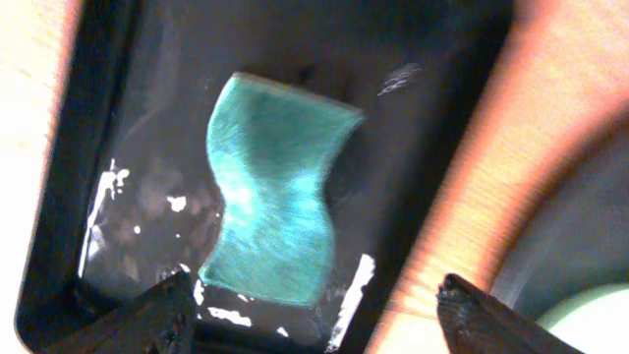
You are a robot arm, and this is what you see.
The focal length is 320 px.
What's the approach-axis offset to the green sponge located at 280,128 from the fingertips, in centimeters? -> 8.3 centimeters along the approach axis.
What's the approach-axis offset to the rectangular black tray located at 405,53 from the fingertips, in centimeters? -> 12.1 centimeters along the approach axis.
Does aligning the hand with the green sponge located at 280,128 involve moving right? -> No.
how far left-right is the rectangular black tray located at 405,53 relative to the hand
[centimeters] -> Looks like 5.0 centimeters to the right.
